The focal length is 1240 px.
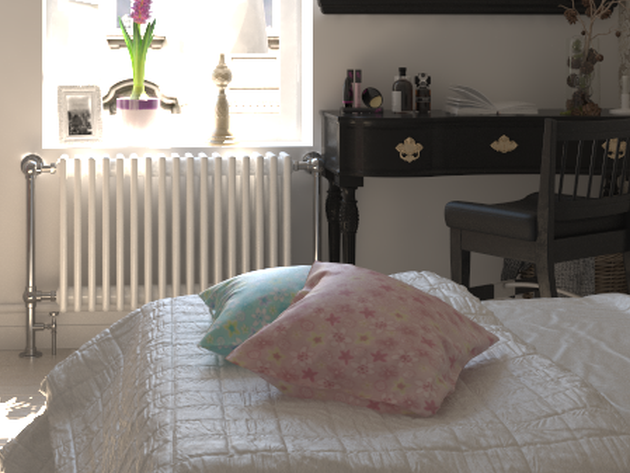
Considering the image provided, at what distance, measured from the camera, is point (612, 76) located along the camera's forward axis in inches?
180

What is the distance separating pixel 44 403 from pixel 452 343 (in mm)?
1949

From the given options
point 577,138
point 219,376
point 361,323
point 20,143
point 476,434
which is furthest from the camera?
point 20,143

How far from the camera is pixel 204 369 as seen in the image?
2.22 metres

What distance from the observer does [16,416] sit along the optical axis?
11.9 feet

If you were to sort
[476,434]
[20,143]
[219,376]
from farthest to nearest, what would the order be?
[20,143] → [219,376] → [476,434]

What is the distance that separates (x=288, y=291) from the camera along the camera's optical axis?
7.62 ft

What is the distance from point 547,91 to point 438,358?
2683 mm

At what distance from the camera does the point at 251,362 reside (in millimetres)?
2062

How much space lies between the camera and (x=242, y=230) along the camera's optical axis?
14.1ft

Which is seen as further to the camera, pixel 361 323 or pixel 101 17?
pixel 101 17

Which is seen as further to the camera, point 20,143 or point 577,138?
point 20,143

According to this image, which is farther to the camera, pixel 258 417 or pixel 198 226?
pixel 198 226

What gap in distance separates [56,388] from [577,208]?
63.2 inches

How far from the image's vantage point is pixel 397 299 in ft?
6.94

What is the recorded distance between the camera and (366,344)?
6.66ft

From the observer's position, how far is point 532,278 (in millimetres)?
4039

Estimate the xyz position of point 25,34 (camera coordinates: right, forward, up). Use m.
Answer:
(-1.00, 4.18, 0.69)

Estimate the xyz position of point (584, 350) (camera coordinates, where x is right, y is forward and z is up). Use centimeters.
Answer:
(52, 250, -21)

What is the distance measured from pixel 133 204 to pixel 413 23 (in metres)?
1.19

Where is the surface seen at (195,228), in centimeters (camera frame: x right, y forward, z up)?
(-42, 439, 3)

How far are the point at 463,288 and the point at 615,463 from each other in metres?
0.99

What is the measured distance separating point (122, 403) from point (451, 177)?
7.78ft
